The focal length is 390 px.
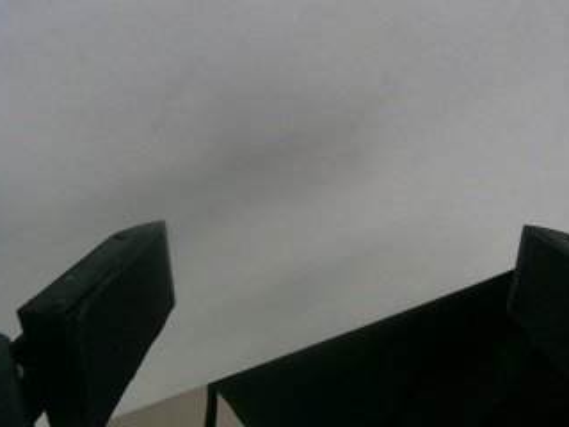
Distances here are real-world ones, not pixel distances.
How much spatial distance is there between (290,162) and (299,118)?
0.017 meters

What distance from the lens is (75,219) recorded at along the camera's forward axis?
150 millimetres

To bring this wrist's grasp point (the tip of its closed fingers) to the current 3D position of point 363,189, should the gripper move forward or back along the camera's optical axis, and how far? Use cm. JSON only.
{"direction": "forward", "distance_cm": 4.3}

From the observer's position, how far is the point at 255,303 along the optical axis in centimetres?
17.0

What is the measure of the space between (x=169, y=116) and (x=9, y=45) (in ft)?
0.174

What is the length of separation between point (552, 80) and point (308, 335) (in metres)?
0.147

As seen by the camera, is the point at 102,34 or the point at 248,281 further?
the point at 248,281

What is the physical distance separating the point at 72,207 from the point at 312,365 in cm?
19.5

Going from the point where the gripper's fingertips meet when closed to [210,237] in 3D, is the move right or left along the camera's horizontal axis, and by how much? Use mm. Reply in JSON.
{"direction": "left", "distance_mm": 44}

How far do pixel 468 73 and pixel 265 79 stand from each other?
7.7 cm

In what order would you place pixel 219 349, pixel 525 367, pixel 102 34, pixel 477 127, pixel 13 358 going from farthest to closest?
pixel 525 367
pixel 219 349
pixel 477 127
pixel 102 34
pixel 13 358

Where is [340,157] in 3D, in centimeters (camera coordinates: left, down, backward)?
(-2.2, -2.2, -15.0)

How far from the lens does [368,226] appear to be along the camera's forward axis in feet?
0.531

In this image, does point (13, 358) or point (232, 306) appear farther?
point (232, 306)

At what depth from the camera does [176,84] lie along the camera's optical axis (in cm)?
13.6

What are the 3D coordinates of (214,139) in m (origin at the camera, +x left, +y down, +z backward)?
(0.026, -0.027, -0.144)

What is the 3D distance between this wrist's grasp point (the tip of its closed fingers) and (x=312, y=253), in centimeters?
5.2

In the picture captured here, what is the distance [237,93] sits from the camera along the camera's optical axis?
13.9cm

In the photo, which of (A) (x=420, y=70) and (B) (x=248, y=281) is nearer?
(A) (x=420, y=70)

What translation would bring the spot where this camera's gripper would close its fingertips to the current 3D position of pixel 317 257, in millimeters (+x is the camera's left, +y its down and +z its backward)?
(0, 11, -52)

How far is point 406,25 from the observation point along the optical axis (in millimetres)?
135

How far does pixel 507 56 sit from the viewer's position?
0.465 ft

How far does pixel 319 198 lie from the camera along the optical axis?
15.5cm

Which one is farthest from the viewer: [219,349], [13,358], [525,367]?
[525,367]

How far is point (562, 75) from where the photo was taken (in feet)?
0.479

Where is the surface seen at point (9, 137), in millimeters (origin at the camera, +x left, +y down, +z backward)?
(96, -26, -138)
